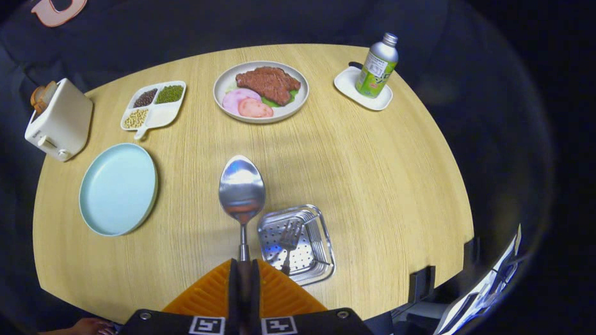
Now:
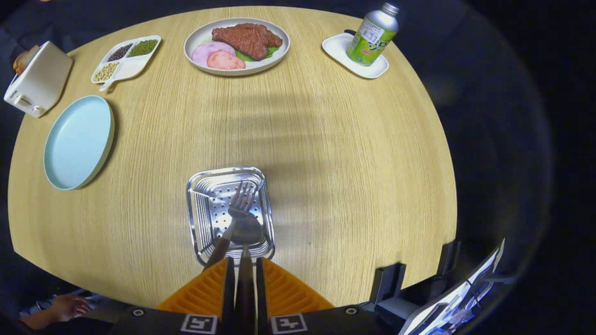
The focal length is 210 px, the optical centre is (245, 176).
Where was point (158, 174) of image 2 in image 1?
[209, 217]
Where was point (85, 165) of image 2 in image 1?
[130, 214]
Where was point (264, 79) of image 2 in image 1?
[291, 124]
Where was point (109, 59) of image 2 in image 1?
[135, 105]
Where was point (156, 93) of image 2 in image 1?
[193, 141]
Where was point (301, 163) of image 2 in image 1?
[336, 197]
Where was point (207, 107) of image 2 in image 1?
[246, 155]
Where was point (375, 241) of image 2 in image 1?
[405, 251]
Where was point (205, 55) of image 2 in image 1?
[235, 103]
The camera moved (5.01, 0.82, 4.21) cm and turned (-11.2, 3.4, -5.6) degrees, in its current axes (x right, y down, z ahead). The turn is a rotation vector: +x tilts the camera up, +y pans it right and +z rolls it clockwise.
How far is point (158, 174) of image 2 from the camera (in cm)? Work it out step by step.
Match in image 1: (209, 217)
Lens distortion: too large to triangulate
Depth ≈ 30.9 cm
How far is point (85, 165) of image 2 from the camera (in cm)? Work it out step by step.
Match in image 1: (130, 214)
Lens distortion: too large to triangulate
Depth ≈ 31.0 cm
